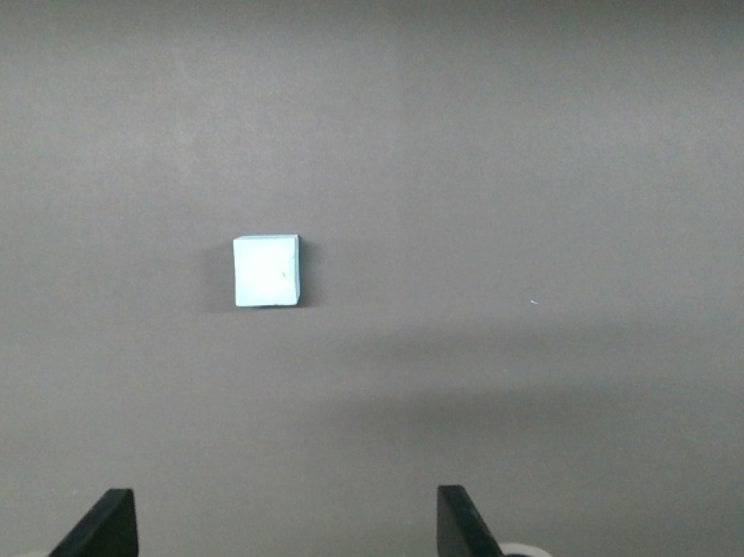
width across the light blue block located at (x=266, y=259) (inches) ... 2.4
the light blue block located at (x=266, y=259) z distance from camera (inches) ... 19.6
